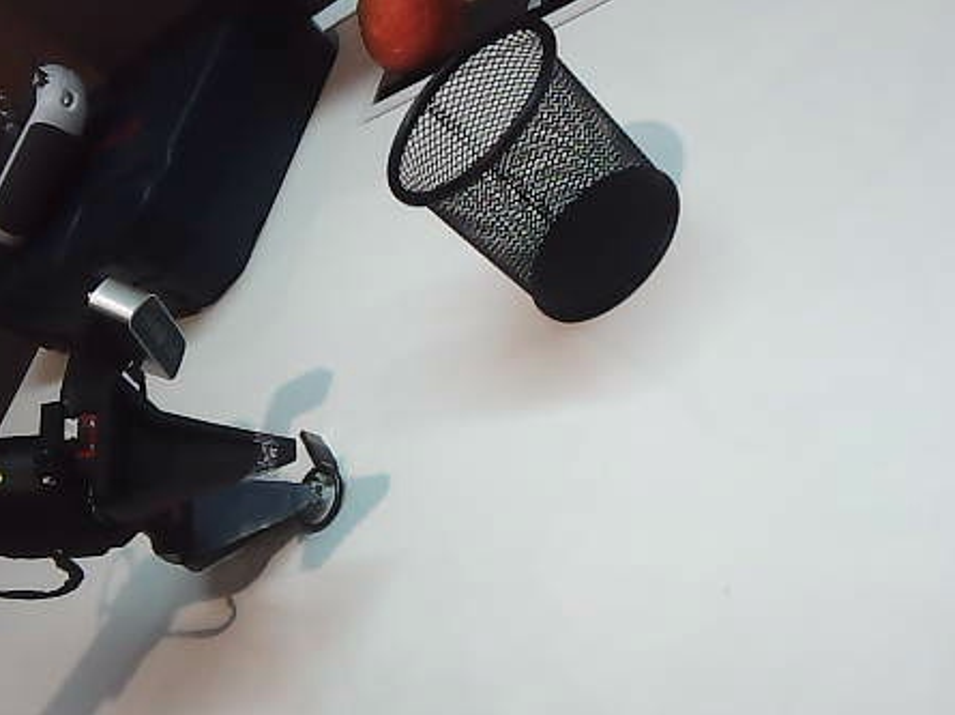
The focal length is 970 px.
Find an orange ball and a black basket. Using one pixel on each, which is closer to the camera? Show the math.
Orange ball: at (408, 5), depth: about 67.3 cm
Black basket: at (505, 149), depth: about 37.2 cm
Depths: 37.2 < 67.3
Closer: black basket
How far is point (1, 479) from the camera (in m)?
0.45
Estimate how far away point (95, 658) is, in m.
0.63
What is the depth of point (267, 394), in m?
0.63
